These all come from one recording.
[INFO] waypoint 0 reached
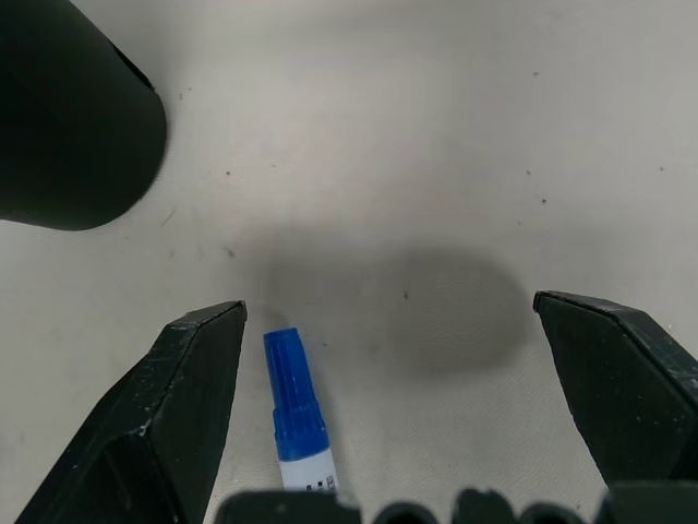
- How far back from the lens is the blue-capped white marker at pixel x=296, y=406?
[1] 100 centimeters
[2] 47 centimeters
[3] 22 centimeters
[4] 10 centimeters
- 4
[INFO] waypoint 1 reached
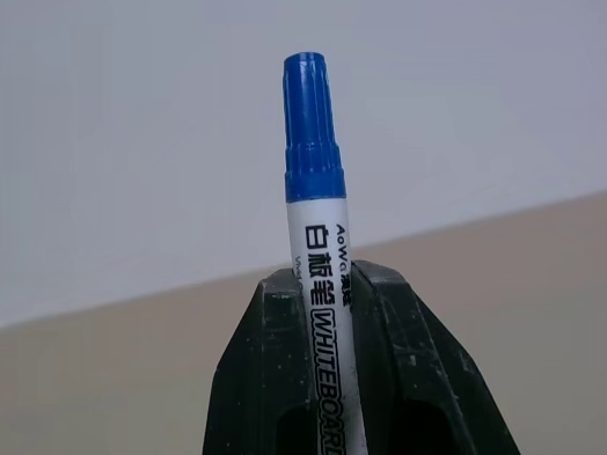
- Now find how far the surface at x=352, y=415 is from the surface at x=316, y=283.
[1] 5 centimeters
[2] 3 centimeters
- 2
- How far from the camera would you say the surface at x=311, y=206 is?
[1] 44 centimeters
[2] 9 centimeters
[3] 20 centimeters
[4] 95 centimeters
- 2
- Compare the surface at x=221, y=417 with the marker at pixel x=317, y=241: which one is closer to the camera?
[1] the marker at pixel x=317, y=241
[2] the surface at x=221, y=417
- 2
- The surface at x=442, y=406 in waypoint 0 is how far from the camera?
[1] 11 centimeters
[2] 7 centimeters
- 1
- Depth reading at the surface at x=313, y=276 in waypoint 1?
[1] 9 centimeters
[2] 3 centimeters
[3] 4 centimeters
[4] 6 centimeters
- 1
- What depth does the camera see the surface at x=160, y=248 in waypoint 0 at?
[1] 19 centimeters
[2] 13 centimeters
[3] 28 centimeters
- 2
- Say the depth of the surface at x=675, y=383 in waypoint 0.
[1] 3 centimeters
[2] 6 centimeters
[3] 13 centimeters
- 2
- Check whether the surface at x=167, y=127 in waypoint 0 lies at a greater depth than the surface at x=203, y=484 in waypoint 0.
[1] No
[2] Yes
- 2
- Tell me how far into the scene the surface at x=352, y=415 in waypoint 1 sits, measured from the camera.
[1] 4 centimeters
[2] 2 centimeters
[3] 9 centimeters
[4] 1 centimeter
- 3
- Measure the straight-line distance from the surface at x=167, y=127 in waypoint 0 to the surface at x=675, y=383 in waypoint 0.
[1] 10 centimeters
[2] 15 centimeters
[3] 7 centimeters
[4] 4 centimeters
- 2
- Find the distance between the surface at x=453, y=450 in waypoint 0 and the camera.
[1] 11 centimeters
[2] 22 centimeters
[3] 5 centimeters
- 1
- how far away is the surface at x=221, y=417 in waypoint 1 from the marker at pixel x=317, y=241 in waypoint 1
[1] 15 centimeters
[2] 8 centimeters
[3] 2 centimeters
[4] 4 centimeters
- 4
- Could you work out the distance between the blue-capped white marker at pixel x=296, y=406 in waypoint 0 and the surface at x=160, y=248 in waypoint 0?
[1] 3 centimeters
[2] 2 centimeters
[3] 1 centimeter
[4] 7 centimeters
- 4
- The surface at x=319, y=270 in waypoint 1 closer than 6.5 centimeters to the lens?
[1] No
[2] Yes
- 1
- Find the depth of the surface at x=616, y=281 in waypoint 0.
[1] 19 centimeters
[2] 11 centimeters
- 2
